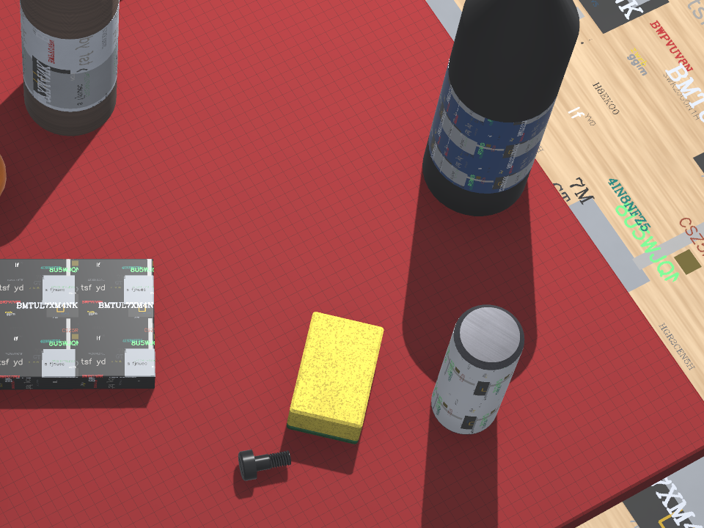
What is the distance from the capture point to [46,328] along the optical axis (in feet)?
6.01

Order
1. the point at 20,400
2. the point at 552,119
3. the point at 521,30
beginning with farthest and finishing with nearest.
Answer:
the point at 552,119 > the point at 20,400 > the point at 521,30

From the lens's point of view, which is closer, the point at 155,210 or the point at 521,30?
the point at 521,30

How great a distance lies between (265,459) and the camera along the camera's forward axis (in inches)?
71.23

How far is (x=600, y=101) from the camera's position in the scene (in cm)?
271.8

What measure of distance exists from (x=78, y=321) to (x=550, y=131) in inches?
38.66

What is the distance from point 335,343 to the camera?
1838mm

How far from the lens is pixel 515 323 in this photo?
175.2 centimetres

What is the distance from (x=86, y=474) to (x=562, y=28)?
0.49m

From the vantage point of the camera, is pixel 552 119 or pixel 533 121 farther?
pixel 552 119

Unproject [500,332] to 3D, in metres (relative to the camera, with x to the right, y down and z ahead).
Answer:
(0.110, 0.051, 1.748)

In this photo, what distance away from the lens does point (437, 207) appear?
194.2cm

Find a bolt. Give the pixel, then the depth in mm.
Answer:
(260, 463), 1808 mm

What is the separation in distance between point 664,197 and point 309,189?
83.0 cm

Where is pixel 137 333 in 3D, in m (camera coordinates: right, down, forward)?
(-0.167, 0.054, 1.838)

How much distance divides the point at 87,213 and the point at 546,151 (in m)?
0.89

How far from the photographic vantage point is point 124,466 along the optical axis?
5.949ft

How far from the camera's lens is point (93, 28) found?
180.0cm
